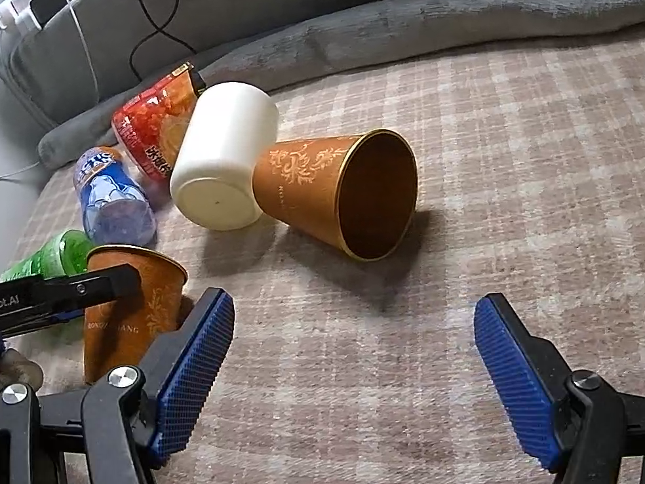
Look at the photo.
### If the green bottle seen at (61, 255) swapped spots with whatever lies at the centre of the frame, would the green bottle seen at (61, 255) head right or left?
right

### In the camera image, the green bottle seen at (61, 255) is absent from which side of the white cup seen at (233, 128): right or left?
right

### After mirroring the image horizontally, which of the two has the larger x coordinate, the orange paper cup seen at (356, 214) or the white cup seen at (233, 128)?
the white cup

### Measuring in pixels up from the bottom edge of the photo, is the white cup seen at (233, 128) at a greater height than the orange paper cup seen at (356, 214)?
yes

